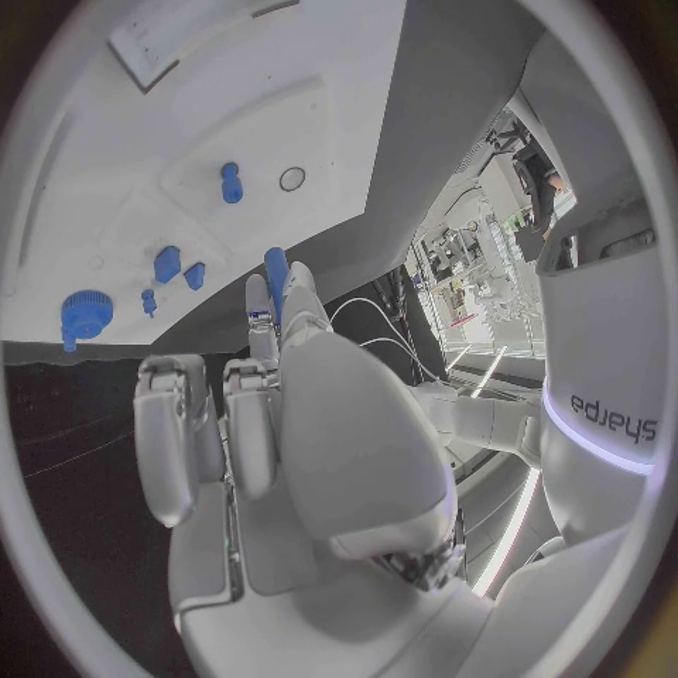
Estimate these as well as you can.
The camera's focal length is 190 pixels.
Input: In terms of distance to the camera, which is greater: point x=177, y=319 or point x=247, y=149?
Output: For point x=177, y=319 versus point x=247, y=149, the deeper object is point x=177, y=319.
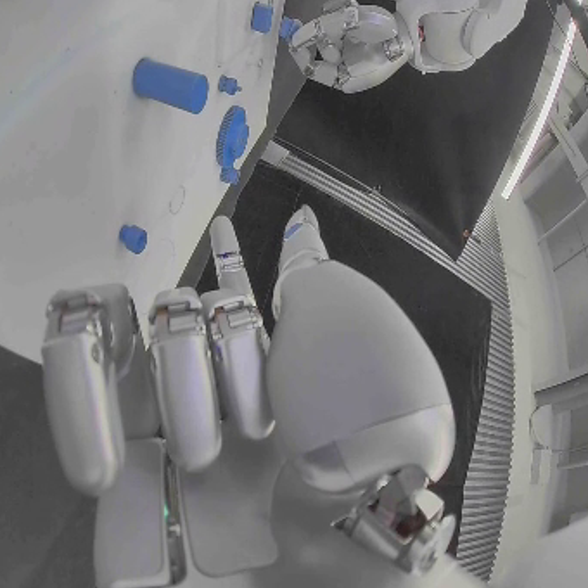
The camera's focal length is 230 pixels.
Input: In terms of distance to the camera, which is greater: point x=429, y=249 or point x=177, y=236?
Output: For point x=429, y=249 versus point x=177, y=236, the deeper object is point x=429, y=249.
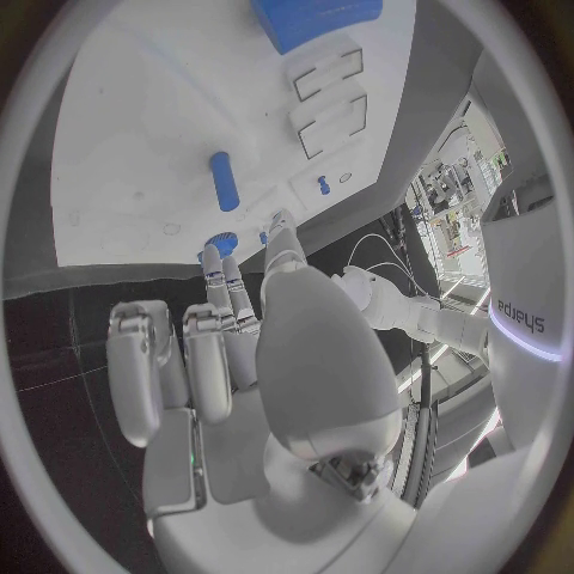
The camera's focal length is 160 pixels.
Input: In terms of distance to the camera, which is greater: point x=150, y=249 or point x=173, y=150?
Output: For point x=150, y=249 versus point x=173, y=150, the deeper object is point x=150, y=249.
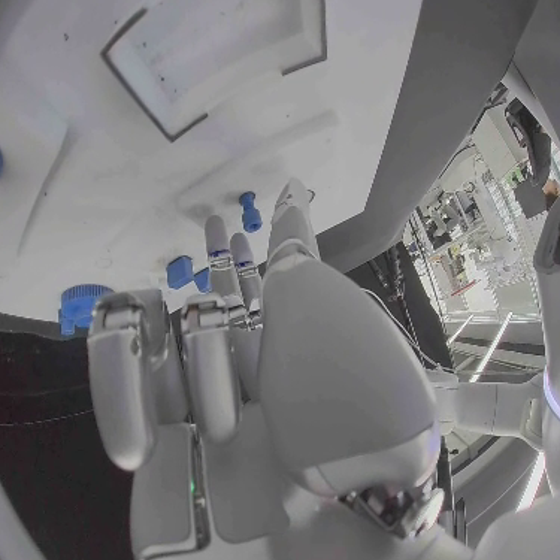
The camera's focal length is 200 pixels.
Input: In terms of distance to the camera, which is greater: point x=457, y=226 or point x=336, y=139?
Output: For point x=457, y=226 versus point x=336, y=139, the deeper object is point x=457, y=226.
